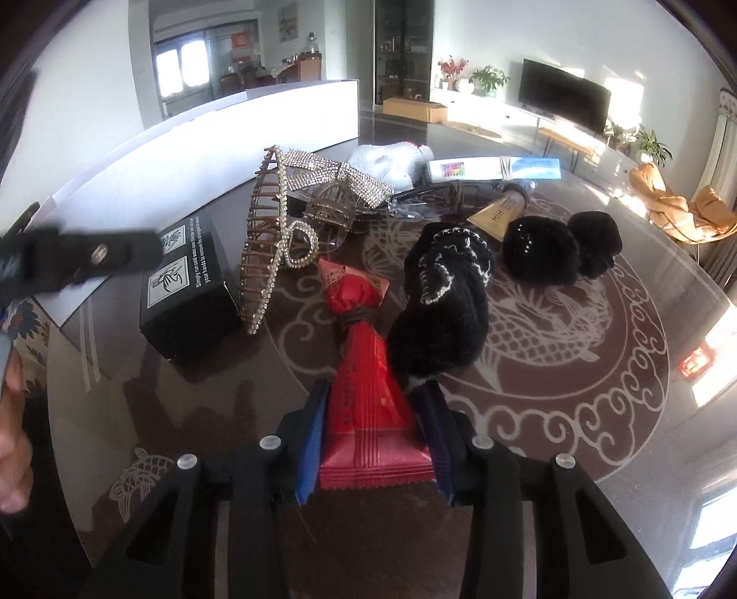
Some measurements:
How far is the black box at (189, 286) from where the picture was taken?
About 12 cm
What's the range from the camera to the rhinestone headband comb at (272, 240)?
About 15 cm
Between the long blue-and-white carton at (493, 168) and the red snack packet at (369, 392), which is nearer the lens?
The red snack packet
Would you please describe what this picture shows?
A gripper reaches over a dark, patterned round table holding hair accessories, small boxes, a tube and a red packet, with a sunlit living room behind.
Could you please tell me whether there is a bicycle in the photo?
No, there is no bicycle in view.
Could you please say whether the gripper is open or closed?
Partly open, around the red packet
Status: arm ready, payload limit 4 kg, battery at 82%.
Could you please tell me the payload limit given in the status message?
The payload limit is 4 kg.
